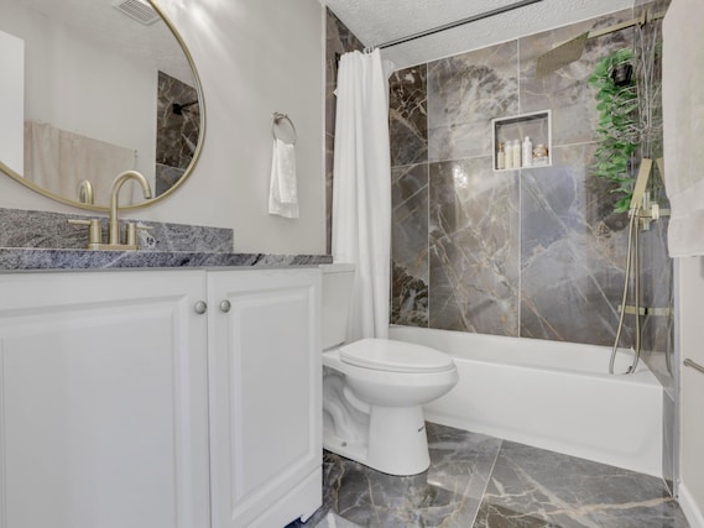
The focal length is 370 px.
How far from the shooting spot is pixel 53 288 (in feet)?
2.00

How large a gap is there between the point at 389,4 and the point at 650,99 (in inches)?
56.5

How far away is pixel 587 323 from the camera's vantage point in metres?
2.34

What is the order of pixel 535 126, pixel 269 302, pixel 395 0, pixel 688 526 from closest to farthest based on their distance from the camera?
pixel 269 302 < pixel 688 526 < pixel 395 0 < pixel 535 126

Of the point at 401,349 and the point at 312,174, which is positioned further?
the point at 312,174

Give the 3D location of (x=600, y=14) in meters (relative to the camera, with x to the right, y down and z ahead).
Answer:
(1.51, -1.52, 2.31)

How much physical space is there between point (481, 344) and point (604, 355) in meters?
0.68

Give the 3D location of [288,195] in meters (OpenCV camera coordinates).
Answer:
(-0.31, -0.34, 1.82)

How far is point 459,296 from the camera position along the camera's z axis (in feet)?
8.80

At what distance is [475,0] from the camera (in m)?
2.13

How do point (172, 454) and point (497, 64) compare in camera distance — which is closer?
point (172, 454)

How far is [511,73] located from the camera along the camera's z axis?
254 centimetres

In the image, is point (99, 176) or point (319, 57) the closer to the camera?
point (99, 176)

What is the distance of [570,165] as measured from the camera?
2.38m

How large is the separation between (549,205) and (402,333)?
1.31m

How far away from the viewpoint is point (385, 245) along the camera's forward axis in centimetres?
222

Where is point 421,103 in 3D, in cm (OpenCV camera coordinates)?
(52, -122, 282)

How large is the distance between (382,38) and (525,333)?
218 centimetres

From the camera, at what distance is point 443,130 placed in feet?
9.02

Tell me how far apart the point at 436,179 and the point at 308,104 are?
1.14 m

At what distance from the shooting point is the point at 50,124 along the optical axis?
1047 mm

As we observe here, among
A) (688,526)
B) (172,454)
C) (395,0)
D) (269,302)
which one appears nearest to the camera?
(172,454)

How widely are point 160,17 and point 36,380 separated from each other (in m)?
1.33
